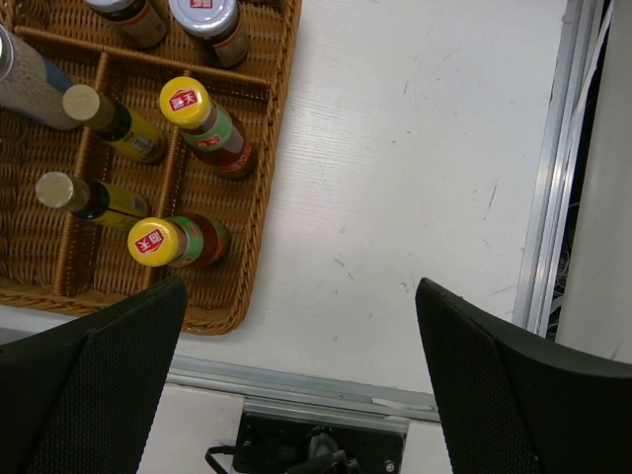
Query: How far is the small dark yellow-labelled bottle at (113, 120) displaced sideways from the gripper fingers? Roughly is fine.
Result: 16 centimeters left
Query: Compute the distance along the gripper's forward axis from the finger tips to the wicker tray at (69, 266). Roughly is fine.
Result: 15 centimeters
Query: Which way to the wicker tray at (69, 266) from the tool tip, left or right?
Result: left
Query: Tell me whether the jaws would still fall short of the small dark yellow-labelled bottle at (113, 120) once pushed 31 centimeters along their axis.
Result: no
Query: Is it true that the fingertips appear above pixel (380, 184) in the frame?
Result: no
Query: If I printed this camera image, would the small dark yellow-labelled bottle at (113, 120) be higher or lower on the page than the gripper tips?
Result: higher
